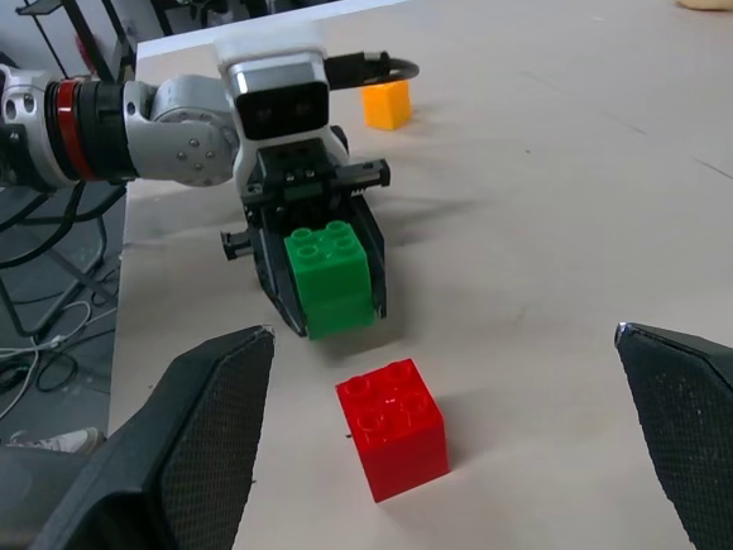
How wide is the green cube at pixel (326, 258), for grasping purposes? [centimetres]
3.1
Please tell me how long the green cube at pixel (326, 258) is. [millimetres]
45
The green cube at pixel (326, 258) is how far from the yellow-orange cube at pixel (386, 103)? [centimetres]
24.4
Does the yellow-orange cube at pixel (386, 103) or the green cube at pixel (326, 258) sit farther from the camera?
yellow-orange cube
